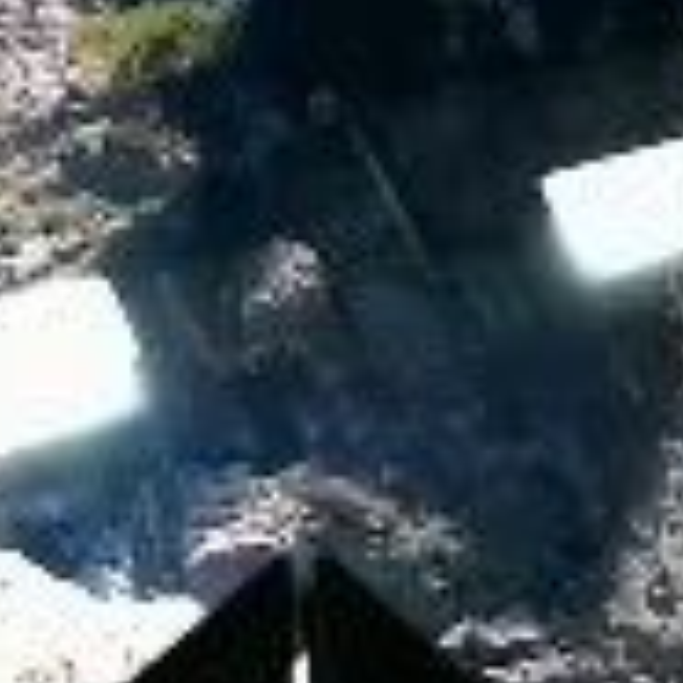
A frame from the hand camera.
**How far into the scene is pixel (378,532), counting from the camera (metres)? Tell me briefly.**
That's 0.699 meters.

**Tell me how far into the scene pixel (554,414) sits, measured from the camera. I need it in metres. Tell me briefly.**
I'd say 0.762 meters.

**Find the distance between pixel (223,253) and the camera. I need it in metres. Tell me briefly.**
Around 0.728 meters.

